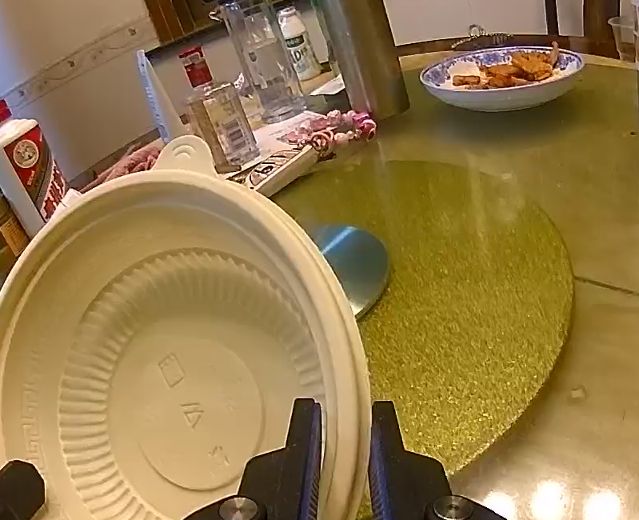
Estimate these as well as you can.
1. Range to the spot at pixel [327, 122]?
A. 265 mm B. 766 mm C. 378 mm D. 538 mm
D
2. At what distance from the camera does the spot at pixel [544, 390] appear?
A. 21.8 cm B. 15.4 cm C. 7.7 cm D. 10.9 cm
A
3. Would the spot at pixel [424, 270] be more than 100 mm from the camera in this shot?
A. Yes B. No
A
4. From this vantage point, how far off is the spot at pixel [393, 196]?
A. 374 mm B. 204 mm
A
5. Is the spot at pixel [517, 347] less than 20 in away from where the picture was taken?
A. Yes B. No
A
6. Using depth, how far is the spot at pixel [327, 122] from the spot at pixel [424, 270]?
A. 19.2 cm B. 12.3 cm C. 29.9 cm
C
